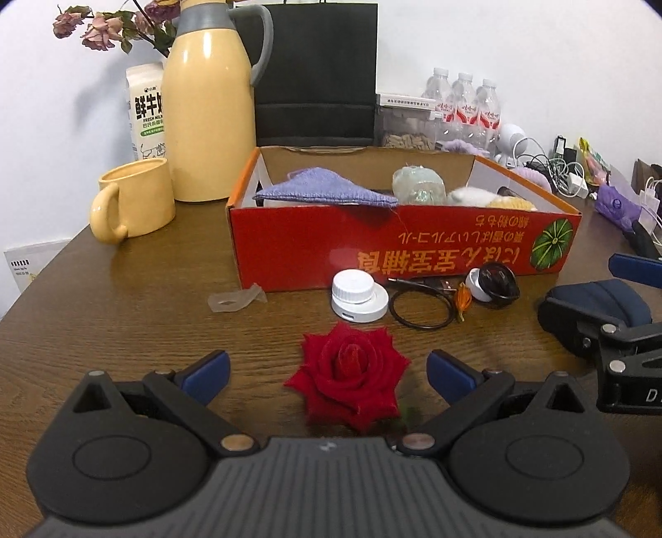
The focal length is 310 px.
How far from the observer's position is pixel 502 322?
8.30 inches

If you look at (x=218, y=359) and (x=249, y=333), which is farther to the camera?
(x=249, y=333)

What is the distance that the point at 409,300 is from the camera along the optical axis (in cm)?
23.2

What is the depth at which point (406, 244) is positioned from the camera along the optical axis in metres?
0.224

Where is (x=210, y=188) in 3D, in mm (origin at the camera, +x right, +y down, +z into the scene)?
(-165, -123, 395)

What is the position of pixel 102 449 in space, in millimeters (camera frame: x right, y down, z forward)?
(-49, 37, 45)

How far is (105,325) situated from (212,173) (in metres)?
0.261

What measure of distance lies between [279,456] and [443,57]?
753 mm

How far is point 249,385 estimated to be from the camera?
0.166 metres

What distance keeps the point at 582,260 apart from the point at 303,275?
36.0 centimetres

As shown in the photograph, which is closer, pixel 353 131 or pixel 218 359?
pixel 218 359

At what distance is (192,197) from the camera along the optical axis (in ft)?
1.303

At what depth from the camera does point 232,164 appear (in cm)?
39.6

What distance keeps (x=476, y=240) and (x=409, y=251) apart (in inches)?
2.38

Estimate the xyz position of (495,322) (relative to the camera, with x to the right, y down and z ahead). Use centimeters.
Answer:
(12.7, 3.5, 21.1)

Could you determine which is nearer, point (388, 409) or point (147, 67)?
point (388, 409)

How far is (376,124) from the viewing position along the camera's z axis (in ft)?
1.681

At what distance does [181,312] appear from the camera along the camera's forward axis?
217 millimetres

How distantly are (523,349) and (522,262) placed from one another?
0.340 ft

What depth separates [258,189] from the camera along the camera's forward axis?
0.306 metres

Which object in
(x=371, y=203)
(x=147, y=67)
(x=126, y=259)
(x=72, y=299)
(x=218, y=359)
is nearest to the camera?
(x=218, y=359)

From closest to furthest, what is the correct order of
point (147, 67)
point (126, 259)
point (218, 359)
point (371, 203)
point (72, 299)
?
point (218, 359), point (371, 203), point (72, 299), point (126, 259), point (147, 67)

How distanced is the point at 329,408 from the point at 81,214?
0.882 m
